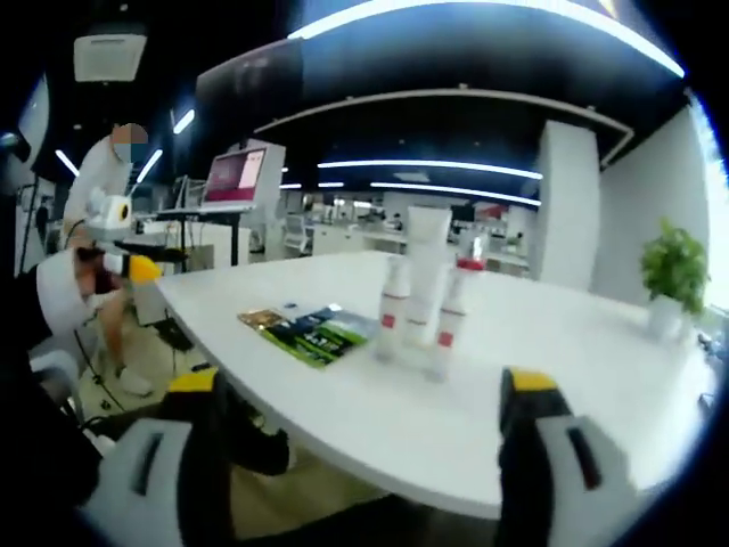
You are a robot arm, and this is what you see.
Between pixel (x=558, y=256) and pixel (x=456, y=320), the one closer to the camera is pixel (x=456, y=320).
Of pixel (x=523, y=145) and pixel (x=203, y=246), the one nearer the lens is pixel (x=203, y=246).
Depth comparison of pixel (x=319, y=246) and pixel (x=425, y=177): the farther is pixel (x=425, y=177).
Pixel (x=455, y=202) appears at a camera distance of 5.1m.
